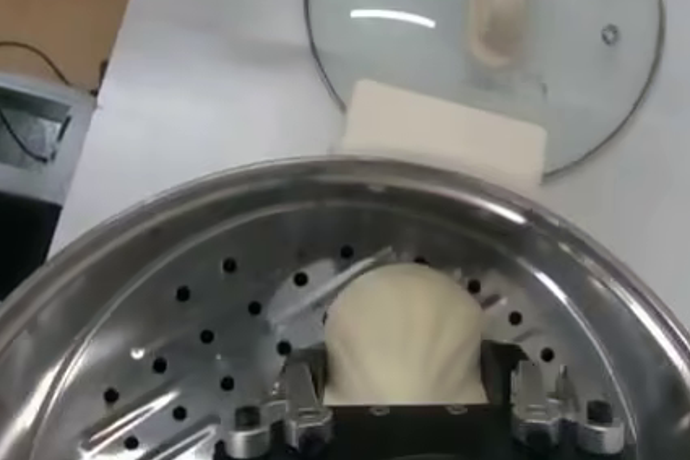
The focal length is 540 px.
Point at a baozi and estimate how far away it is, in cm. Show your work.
Position in the image: (401, 334)
Opposite edges: (325, 335), (483, 332)
Apparent size = sqrt((483 - 325)^2 + (335 - 332)^2) = 158 px
Physical size: about 6.8 cm
Depth = focal length * physical size / apparent size = 540 * 6.8 / 158 = 23.2 cm
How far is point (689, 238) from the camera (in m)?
0.411
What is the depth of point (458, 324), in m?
0.229
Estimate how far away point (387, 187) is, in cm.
20.4
